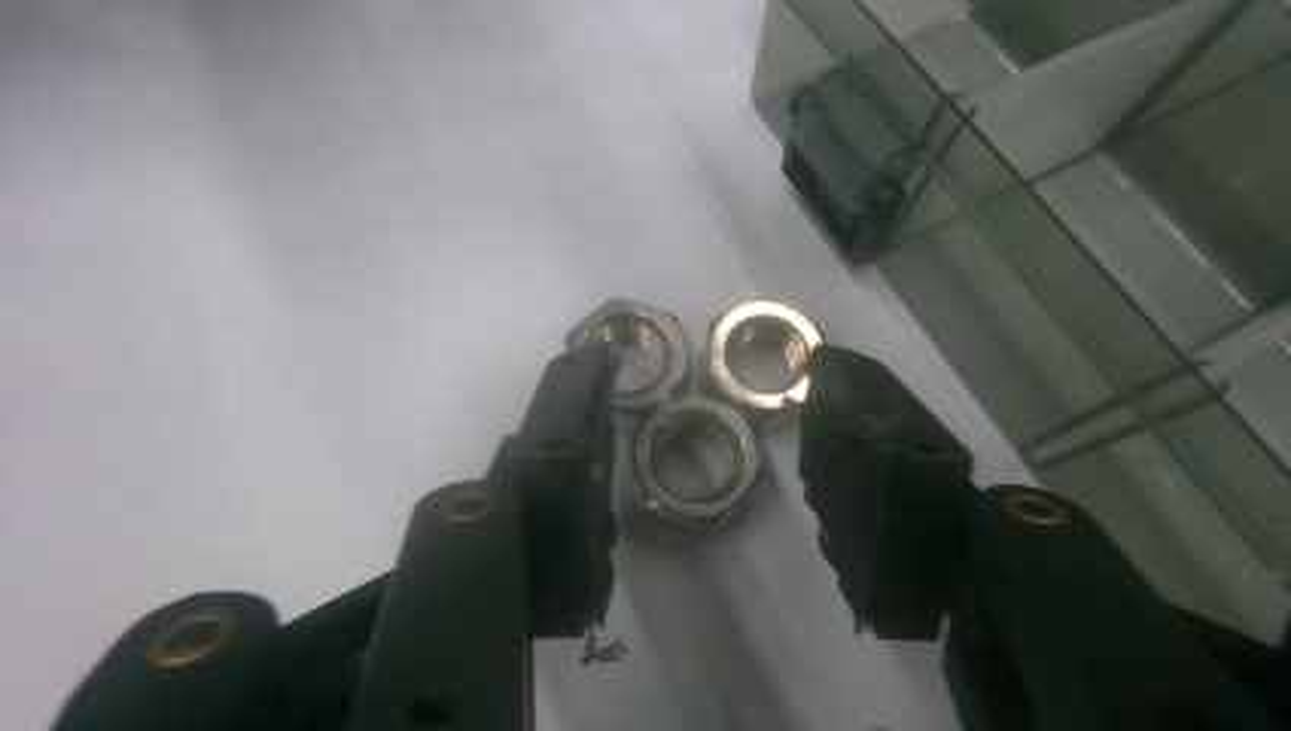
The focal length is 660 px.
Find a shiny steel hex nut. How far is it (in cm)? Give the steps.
Pixel: (692, 418)
Endpoints: (633, 441), (755, 479)
Span in the image = √((755 - 633)² + (479 - 441)²) = 128 px
Actual span ≈ 2.1 cm
Depth = focal length × actual span / span in the image = 660 × 2.1 / 128 = 10.8 cm
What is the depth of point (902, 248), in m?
0.120
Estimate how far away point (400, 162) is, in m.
0.142
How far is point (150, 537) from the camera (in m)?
0.111
